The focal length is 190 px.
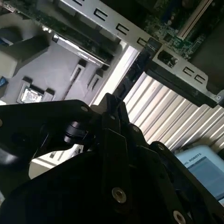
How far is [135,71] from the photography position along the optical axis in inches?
5.43

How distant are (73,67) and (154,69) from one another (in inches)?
7.28

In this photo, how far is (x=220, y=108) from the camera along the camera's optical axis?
395 millimetres

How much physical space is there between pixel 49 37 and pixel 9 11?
0.253ft

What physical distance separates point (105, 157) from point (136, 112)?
0.325 meters

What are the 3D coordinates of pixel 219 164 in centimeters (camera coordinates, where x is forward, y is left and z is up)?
(43.0, -24.8, -12.2)

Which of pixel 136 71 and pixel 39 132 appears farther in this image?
pixel 136 71

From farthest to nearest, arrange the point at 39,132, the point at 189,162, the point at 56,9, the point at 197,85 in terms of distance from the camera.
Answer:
1. the point at 189,162
2. the point at 56,9
3. the point at 197,85
4. the point at 39,132

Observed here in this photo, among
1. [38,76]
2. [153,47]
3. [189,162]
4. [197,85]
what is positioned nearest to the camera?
[153,47]

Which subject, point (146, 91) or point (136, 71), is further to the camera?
point (146, 91)

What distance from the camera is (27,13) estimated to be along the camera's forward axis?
0.236m

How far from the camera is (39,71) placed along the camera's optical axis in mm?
341

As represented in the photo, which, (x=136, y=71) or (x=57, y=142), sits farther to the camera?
(x=136, y=71)

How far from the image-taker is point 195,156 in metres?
0.418

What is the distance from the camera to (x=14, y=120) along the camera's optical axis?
7.7 cm

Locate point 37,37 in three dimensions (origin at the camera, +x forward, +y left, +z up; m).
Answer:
(0.313, 0.128, 0.128)

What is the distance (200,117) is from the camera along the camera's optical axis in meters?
0.405

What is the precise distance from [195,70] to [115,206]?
0.530 feet

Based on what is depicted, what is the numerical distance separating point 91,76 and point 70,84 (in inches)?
1.70

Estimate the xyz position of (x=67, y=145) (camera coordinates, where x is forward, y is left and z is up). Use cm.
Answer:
(10.3, 2.5, -1.9)

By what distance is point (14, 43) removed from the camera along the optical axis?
0.942 ft

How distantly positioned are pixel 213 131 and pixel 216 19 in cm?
23.7

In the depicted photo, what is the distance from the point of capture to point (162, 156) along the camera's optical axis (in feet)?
0.358
